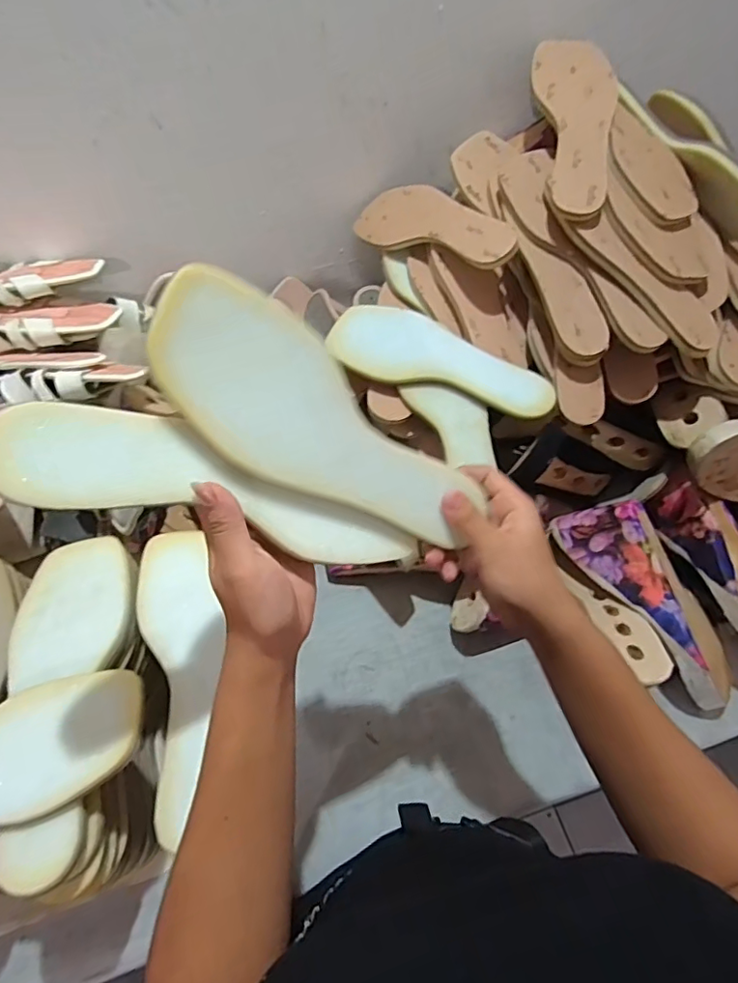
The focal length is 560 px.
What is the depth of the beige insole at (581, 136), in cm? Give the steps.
Endpoints: (574, 40), (574, 220)
Physical size: about 18.5 cm
Size in pixels = 220 - 40 = 180 px
Distance from the camera = focal length * physical size / size in pixels = 560 * 18.5 / 180 = 57.6 cm
